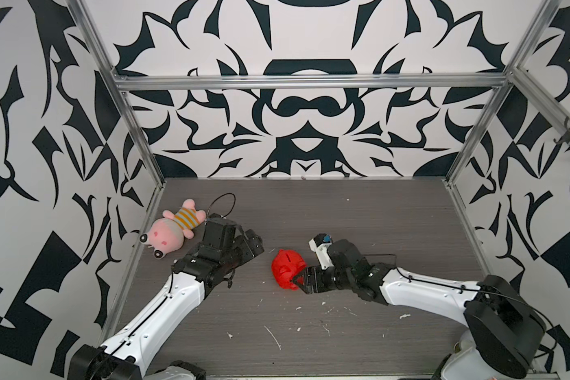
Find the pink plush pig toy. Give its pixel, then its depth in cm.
(165, 234), 96.8 cm
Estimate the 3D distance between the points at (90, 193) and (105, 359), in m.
0.59
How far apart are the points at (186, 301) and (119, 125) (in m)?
0.75
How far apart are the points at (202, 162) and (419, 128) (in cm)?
82.2
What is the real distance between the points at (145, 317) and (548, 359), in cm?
98.8
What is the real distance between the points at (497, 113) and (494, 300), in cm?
76.6
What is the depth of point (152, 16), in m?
0.82
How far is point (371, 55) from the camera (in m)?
0.91
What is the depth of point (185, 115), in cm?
105.7
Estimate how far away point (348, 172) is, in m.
1.26
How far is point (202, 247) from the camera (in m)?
0.64
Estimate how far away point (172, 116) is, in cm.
105.9
